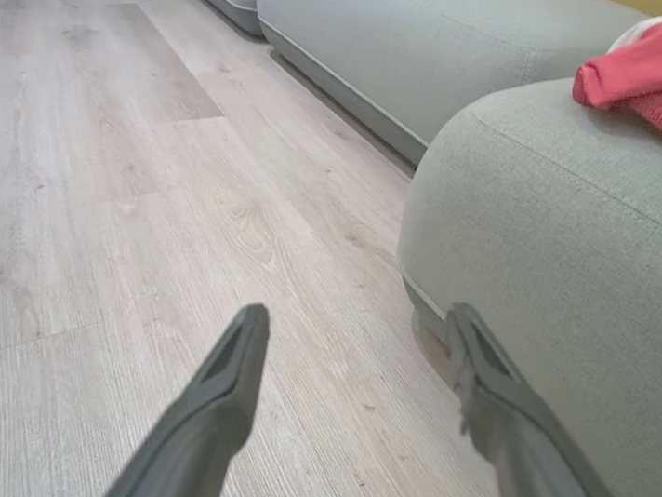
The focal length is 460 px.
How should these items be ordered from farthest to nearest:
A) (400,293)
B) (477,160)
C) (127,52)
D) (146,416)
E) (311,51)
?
1. (127,52)
2. (311,51)
3. (400,293)
4. (146,416)
5. (477,160)

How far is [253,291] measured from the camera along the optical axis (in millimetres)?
717

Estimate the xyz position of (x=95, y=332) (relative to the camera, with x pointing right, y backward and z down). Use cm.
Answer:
(-32.2, -64.2, 11.5)

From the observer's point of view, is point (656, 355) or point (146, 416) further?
point (146, 416)

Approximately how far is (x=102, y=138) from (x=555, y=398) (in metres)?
1.058

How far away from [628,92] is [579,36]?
1.474ft

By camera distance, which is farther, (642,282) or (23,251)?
(23,251)

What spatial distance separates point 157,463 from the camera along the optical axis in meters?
0.069

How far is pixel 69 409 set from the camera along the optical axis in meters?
0.551

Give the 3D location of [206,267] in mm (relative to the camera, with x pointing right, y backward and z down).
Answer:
(-201, -758, 31)

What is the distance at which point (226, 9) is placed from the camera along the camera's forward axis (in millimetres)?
1783

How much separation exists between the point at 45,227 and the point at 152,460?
87.7cm

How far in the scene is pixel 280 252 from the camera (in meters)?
0.799

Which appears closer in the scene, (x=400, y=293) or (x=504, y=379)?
(x=504, y=379)

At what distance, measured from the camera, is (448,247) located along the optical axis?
1.629 ft

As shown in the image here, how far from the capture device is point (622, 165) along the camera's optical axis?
1.198 feet

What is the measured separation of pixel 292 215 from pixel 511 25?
20.04 inches

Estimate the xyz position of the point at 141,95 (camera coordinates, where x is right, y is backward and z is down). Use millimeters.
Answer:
(-510, -1277, -414)

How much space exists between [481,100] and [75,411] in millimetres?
593

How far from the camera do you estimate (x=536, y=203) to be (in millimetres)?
396

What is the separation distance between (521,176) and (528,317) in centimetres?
13.4

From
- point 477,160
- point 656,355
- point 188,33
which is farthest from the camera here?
point 188,33

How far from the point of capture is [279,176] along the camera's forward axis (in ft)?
3.261
